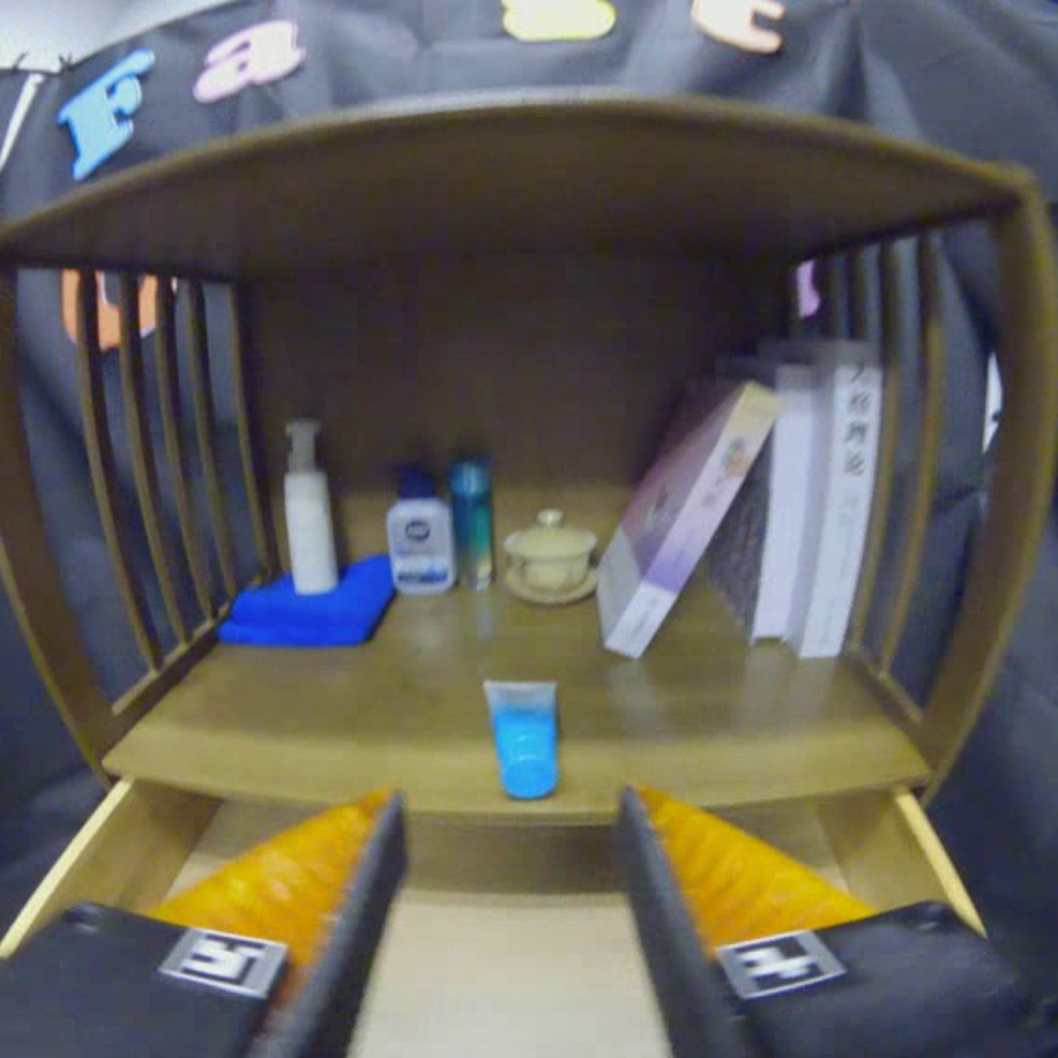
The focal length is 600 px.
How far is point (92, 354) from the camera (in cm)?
30.6
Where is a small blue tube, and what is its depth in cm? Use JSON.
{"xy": [524, 740], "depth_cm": 31.2}
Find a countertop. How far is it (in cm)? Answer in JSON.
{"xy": [358, 727], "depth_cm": 37.1}
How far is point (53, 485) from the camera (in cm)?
85.8
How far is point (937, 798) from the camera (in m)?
0.763
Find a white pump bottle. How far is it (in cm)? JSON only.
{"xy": [310, 511], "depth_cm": 54.1}
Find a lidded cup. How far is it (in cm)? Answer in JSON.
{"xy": [550, 556], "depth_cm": 51.1}
